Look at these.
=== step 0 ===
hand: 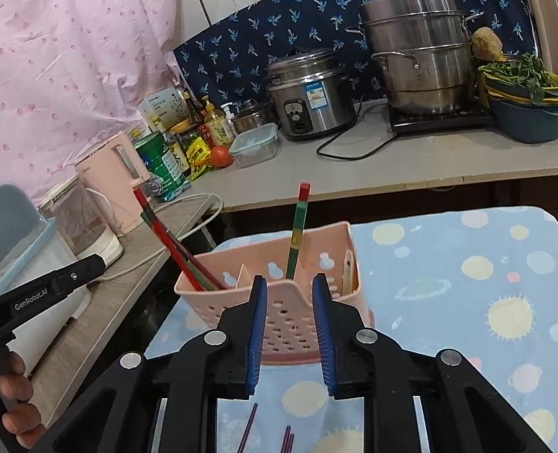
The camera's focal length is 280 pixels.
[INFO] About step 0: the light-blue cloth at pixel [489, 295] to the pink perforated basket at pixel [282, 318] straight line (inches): 10.0
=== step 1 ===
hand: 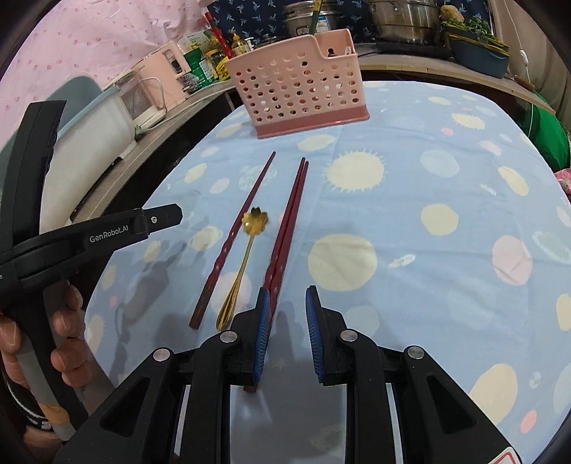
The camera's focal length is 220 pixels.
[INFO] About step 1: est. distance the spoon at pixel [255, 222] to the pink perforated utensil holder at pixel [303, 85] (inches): 8.1
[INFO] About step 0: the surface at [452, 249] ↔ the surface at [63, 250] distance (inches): 26.3
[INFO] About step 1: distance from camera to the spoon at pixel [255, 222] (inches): 8.2
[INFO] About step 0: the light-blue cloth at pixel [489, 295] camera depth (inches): 10.3
